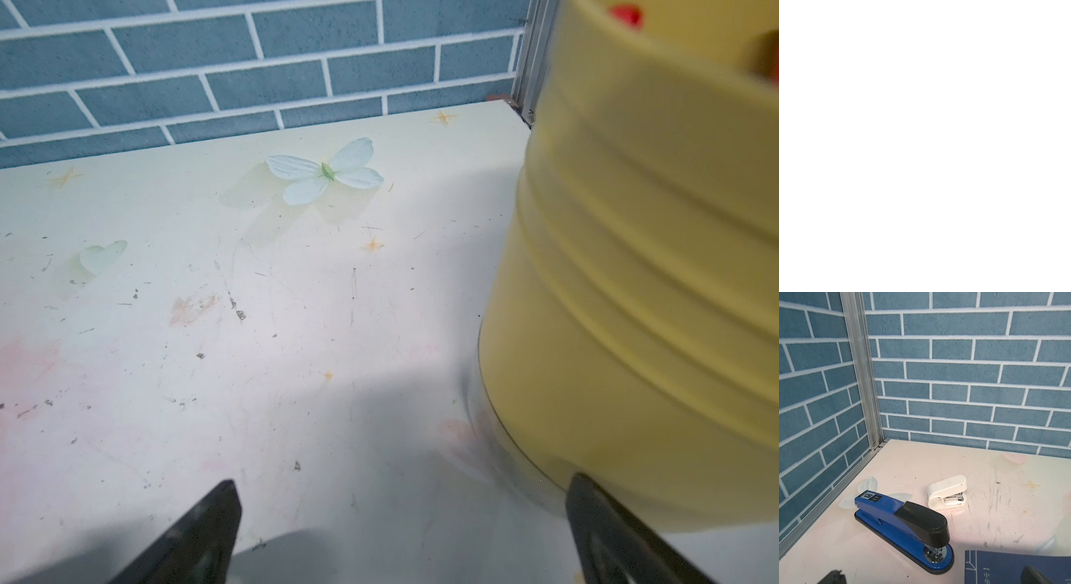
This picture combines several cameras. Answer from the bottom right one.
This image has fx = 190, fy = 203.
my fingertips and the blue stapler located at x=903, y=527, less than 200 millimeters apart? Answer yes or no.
Yes.
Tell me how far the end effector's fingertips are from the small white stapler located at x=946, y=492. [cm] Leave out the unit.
18.6
